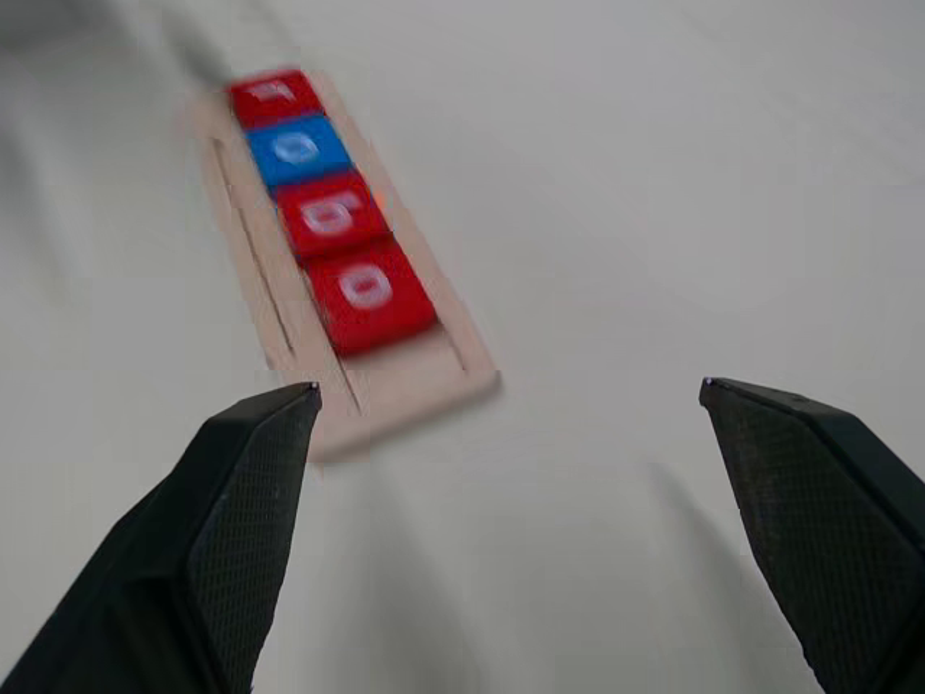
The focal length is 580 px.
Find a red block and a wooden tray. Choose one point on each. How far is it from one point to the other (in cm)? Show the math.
Red block: pixel (373, 304), depth ≈ 17.9 cm
Wooden tray: pixel (406, 382), depth ≈ 17.2 cm
Offset across the image ≈ 2.6 cm
Depth offset = 17.9 - 17.2 = 0.7 cm
Distance = √(offset across the image² + depth offset²) = √(2.6² + 0.7²) = 2.7 cm
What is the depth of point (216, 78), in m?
0.24
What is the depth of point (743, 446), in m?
0.09
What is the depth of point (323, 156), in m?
0.21
